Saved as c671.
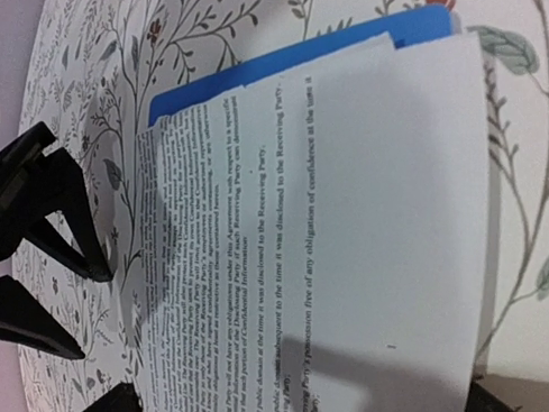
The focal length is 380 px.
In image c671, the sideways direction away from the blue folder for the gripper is left.
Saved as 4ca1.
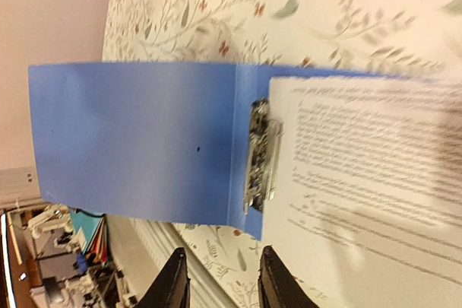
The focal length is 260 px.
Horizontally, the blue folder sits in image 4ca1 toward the left.
